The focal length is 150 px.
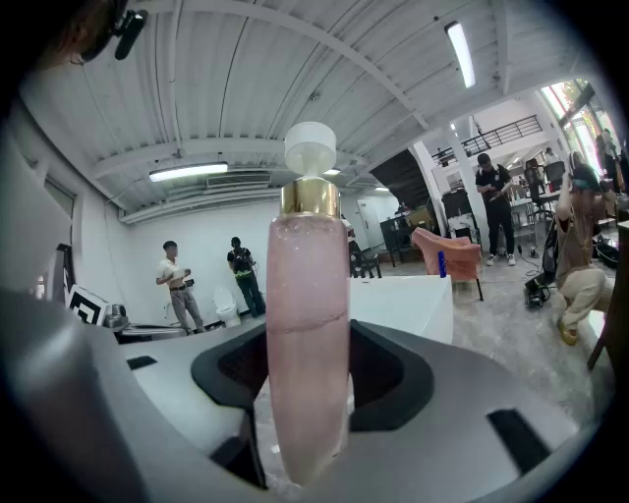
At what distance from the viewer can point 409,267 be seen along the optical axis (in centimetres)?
290.8

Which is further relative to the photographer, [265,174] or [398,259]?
[398,259]

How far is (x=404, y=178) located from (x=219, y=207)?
16.987 feet

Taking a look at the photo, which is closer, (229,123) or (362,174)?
(229,123)

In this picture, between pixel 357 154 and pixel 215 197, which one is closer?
pixel 215 197

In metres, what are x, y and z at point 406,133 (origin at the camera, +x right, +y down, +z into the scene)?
(2.062, -2.604, 2.514)

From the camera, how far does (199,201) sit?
2.451m

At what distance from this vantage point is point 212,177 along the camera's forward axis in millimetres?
2228

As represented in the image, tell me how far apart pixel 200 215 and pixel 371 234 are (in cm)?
544.7

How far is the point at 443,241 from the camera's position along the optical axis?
1.323m

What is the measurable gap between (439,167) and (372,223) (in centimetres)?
310.8

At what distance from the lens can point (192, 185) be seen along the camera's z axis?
235.5 cm

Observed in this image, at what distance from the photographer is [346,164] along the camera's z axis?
357.1 centimetres

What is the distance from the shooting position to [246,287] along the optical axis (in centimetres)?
266.2

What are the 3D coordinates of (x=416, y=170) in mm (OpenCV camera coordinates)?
(2955, -2286, 3530)

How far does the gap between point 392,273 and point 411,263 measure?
2.033 ft

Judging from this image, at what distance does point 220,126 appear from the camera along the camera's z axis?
4.791 feet

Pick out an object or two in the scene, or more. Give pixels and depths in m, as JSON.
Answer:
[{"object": "salmon-pink chair", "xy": [448, 251], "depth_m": 1.206}]
